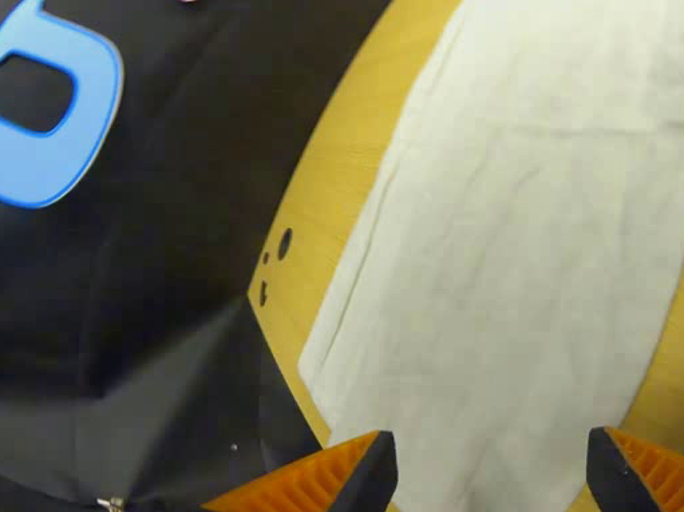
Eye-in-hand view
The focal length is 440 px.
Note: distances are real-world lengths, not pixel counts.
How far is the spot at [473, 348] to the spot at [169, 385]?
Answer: Around 27 in.
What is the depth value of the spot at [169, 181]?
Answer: Maybe 28 in.
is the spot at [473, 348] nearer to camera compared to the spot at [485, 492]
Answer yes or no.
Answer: no
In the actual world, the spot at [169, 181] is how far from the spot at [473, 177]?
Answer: About 23 in.
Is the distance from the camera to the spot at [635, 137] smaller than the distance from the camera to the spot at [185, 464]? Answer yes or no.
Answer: yes
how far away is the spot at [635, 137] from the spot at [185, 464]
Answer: The distance is about 34 in.
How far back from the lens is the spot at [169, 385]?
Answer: It's roughly 29 in from the lens.
